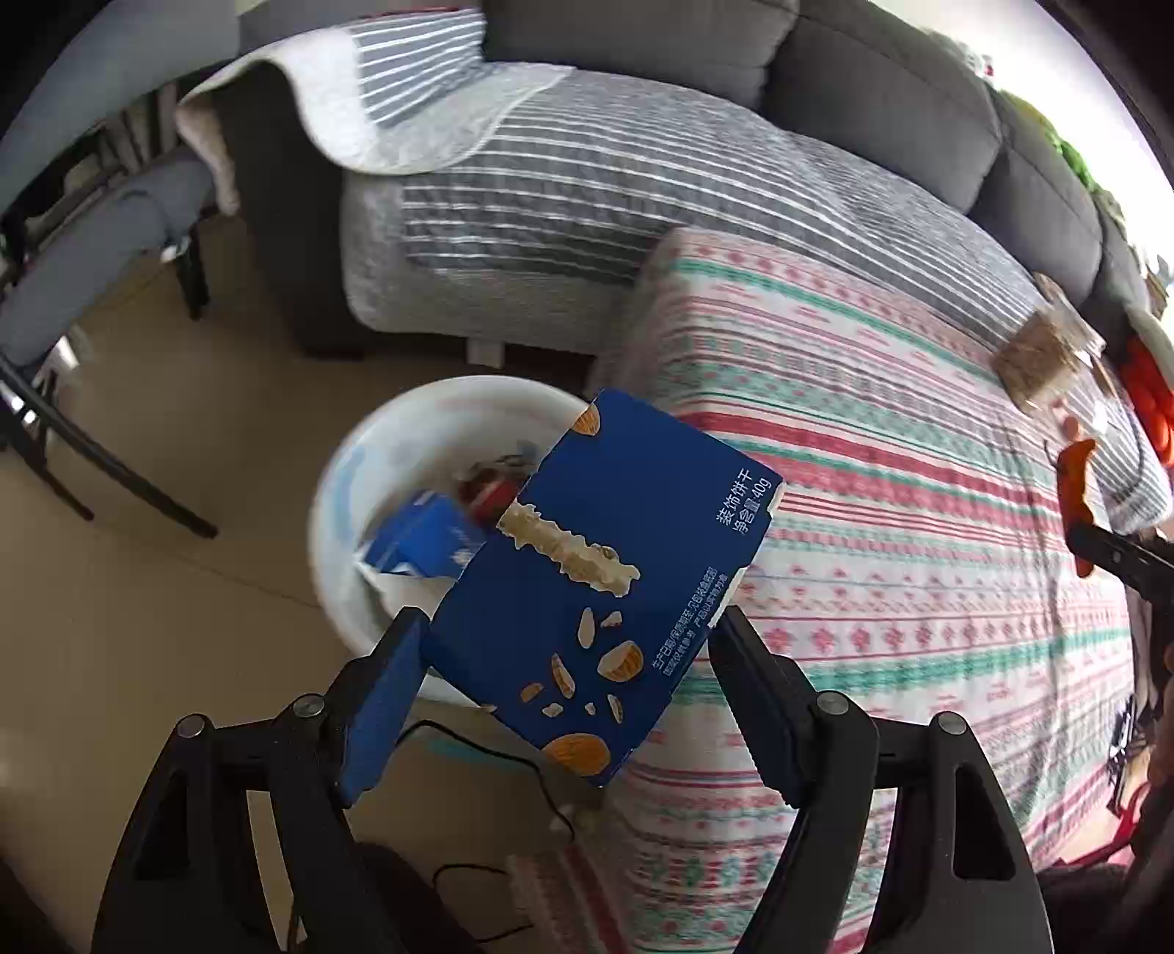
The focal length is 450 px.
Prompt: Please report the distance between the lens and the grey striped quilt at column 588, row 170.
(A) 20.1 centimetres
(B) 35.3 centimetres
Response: B

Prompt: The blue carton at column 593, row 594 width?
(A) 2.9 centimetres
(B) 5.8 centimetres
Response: B

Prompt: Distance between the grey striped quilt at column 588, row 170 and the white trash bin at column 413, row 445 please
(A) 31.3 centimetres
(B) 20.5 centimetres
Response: A

